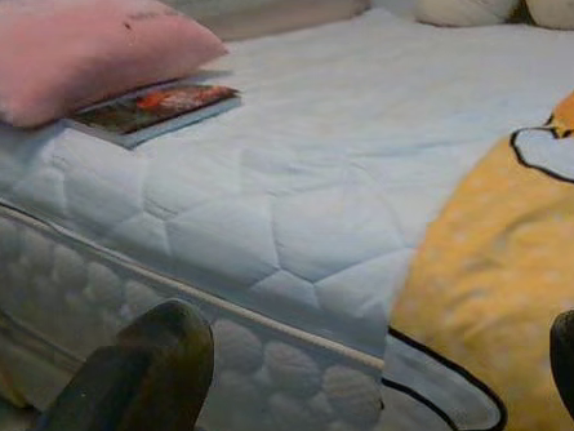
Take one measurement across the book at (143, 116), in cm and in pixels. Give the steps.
Real size ~ 21.1 cm
Opposite edges: (88, 134), (231, 88)
Size in the image = sqrt((231 - 88)**2 + (134 - 88)**2) = 150 px
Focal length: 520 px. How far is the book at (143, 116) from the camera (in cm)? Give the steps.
Distance = focal length * real size / size in the image = 520 * 21.1 / 150 = 73.1 cm
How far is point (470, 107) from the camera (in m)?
0.689
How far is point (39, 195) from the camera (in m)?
0.642
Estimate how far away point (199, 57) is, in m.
0.853
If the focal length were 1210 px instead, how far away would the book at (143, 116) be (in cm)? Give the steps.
Distance = focal length * real size / size in the image = 1210 * 21.1 / 150 = 170.2 cm
